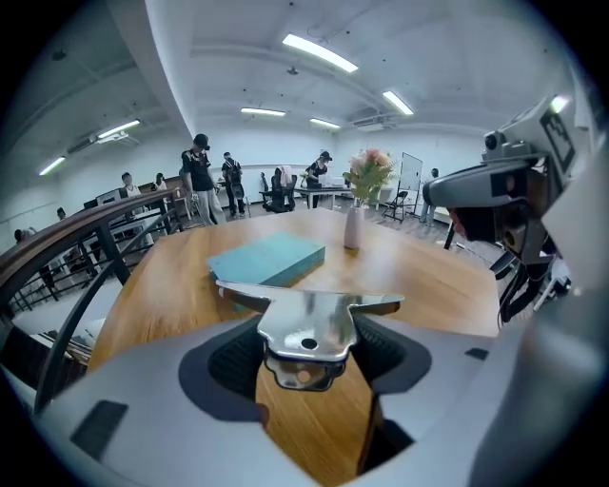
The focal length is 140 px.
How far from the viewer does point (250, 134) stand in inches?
142.61

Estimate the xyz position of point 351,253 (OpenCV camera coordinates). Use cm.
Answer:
(13.5, 2.6, 40.4)

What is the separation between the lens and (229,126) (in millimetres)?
3255

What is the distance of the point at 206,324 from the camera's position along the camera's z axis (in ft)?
0.619

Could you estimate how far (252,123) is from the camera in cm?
348.9

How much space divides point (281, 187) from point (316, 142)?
3898 millimetres

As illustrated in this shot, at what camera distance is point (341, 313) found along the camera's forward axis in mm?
101

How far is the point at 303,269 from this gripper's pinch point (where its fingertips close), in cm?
21.1

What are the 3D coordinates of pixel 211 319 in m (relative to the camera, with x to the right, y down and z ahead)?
(-0.157, 0.125, 0.200)

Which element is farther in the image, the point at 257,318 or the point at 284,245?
the point at 284,245

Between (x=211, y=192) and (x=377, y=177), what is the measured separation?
7.874 feet

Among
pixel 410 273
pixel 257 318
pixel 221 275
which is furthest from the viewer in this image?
pixel 410 273

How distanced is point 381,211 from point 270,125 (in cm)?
440.3

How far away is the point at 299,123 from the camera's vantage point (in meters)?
4.021

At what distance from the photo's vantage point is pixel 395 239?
0.492 meters

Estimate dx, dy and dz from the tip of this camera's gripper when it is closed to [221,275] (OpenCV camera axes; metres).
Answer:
(-0.170, 0.006, 0.142)

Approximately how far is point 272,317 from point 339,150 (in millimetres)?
6375

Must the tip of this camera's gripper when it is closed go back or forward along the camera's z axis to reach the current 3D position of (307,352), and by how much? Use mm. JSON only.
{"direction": "back", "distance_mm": 42}

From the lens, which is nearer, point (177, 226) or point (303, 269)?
point (303, 269)

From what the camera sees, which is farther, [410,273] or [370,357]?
[410,273]

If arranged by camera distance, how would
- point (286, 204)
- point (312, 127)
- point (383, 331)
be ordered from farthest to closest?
point (312, 127), point (286, 204), point (383, 331)

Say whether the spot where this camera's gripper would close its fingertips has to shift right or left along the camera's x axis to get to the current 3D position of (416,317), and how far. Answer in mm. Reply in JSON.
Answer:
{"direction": "right", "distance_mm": 185}

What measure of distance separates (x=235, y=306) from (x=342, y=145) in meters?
6.328

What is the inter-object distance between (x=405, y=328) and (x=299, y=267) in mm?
253

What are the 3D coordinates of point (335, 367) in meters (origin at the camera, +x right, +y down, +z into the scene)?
(0.017, 0.069, 0.065)

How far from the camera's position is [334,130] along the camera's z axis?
462.7 cm

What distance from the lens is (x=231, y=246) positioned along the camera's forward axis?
17.50 inches
